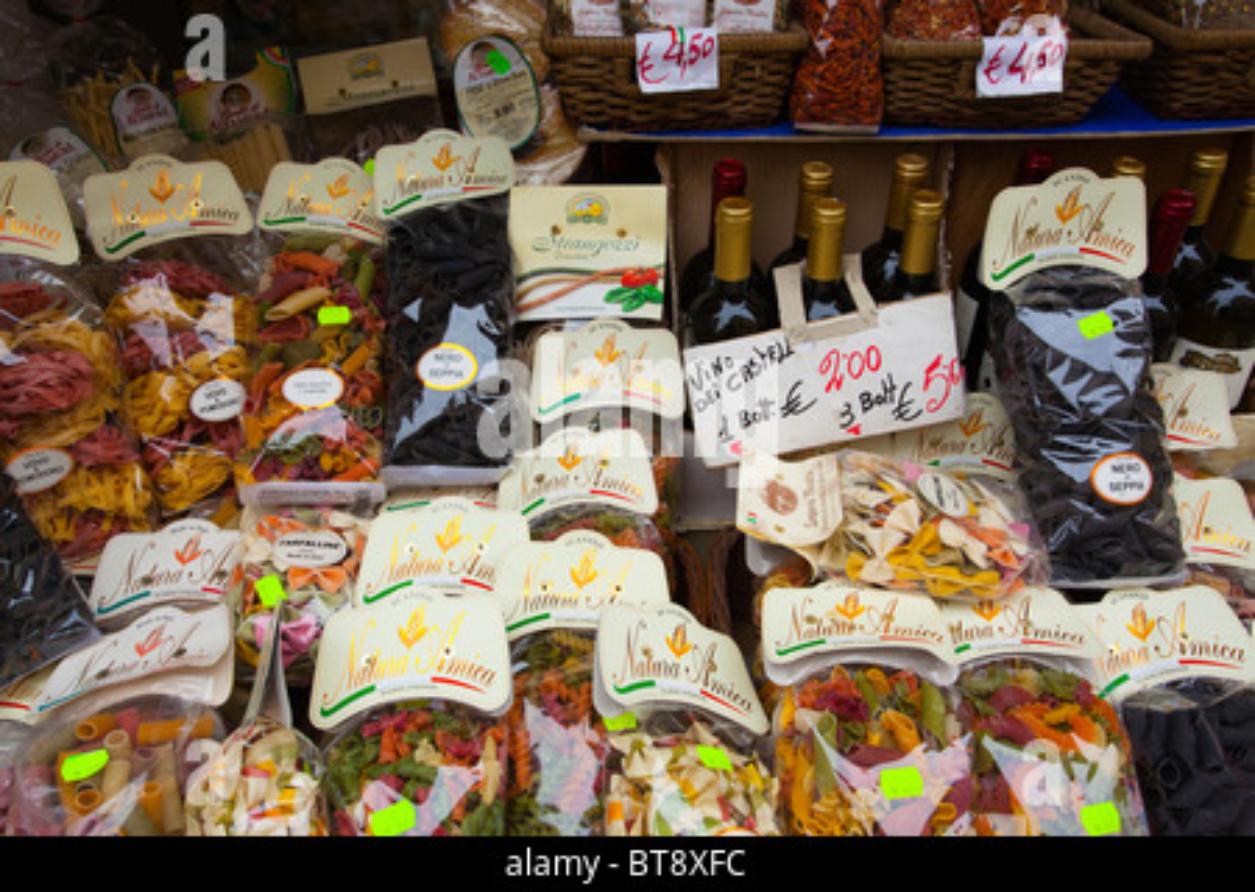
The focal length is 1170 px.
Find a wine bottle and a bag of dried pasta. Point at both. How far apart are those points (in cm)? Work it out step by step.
Wine bottle: at (977, 288), depth ≈ 105.3 cm
Bag of dried pasta: at (179, 321), depth ≈ 99.0 cm
Offset in the image plane ≈ 69.5 cm
Depth offset = 105.3 - 99.0 = 6.3 cm
Total distance = sqrt(offset in the image plane^2 + depth offset^2) = sqrt(69.5^2 + 6.3^2) = 69.8 cm
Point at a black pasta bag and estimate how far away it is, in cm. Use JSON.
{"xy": [1086, 422], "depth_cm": 88.7}
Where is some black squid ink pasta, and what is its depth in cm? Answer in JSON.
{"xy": [450, 344], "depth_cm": 95.7}
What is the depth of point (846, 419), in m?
0.966
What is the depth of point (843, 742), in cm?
75.3
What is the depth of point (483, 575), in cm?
86.2
